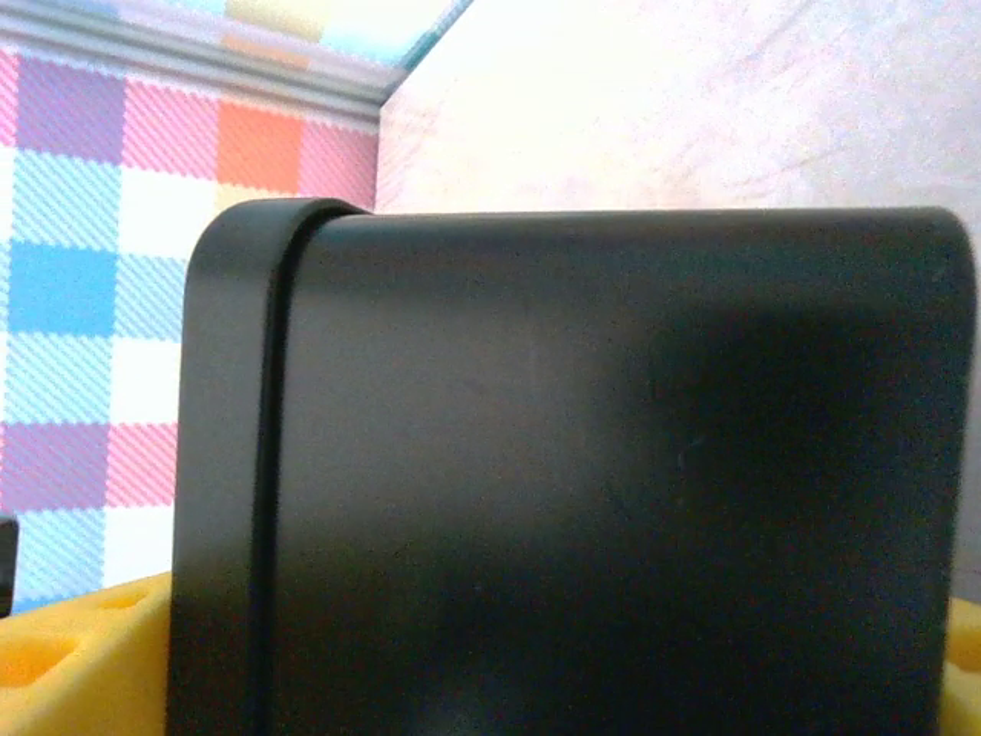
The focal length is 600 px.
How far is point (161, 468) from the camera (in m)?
0.635
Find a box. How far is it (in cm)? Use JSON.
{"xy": [613, 460], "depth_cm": 5.6}
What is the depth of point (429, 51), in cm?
53.5
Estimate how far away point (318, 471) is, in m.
0.068
